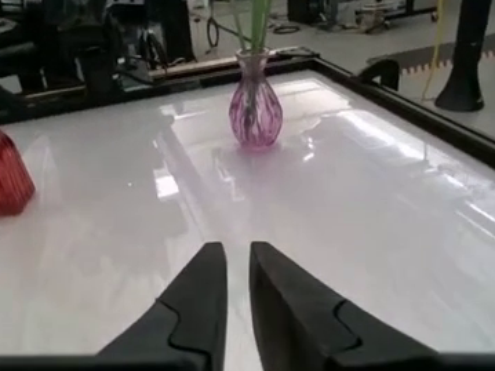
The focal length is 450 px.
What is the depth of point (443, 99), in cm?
293.3
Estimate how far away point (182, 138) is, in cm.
57.8
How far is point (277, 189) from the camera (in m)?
0.44
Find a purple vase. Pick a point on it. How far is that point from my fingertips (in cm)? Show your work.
Where the fingertips would meet: pixel (240, 263), depth ≈ 10.9 cm
Purple vase: pixel (254, 109), depth ≈ 50.1 cm
Ahead = object depth - fingertip depth = 50.1 - 10.9 = 39.2 cm
Right of the fingertips ≈ 5.4 cm
Down from the fingertips ≈ -10.5 cm
Distance = √(ahead² + right² + down²) = √(39.2² + 5.4² + (-10.5)²) = 40.9 cm
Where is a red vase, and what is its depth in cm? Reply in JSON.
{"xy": [0, 189], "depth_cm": 45.1}
